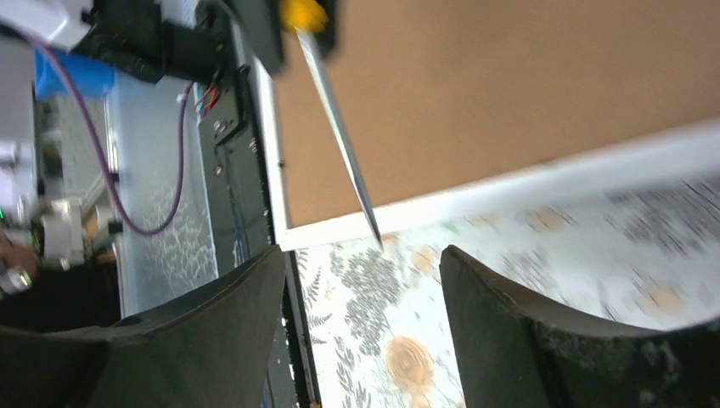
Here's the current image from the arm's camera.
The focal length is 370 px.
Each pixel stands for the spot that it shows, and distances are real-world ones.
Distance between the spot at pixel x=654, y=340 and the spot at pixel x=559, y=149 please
158 millimetres.
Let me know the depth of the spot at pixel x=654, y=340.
41 millimetres.
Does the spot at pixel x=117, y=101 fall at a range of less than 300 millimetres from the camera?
No.
